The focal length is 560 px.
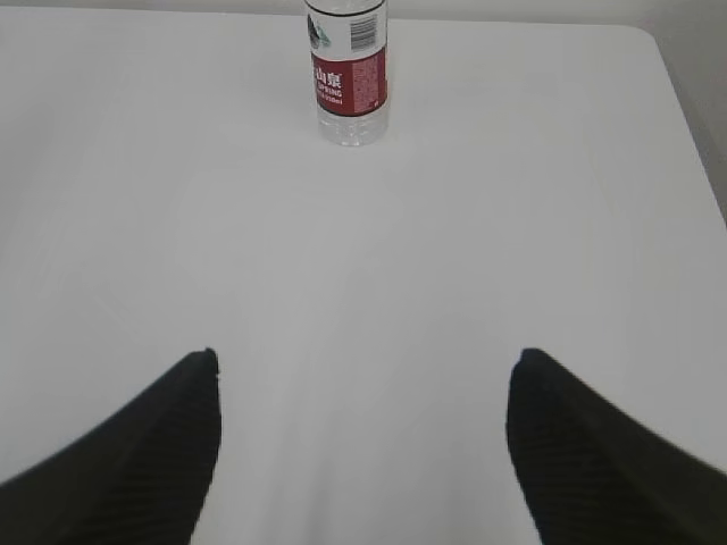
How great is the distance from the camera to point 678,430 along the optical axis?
0.330m

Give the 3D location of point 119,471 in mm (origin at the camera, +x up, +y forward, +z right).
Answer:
(-29, 75, -33)

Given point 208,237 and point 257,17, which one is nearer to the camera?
point 208,237

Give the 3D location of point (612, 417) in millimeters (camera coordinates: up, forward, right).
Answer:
(-26, 87, 38)

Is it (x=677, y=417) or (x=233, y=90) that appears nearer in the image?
(x=677, y=417)

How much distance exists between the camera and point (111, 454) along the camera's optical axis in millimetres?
78

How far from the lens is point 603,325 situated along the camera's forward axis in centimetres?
37.5

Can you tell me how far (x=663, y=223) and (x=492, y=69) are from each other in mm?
228

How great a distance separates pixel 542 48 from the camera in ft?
1.893

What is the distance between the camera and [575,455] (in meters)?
0.087

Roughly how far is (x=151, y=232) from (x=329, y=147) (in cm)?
16.6

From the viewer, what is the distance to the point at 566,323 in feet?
1.237

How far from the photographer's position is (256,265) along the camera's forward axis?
0.415 m

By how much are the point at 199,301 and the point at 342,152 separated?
0.600ft

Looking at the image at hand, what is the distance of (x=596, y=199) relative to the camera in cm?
44.6

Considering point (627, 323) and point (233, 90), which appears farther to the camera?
point (233, 90)

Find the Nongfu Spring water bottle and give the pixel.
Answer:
(349, 74)

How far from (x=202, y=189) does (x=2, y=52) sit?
12.42 inches
